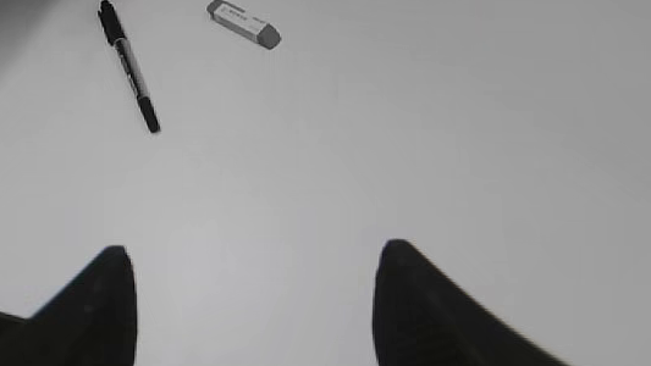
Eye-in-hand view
**Question:** Where's the eraser near column 224, row 11 relative to the claw, left or right?
**Answer:** Left

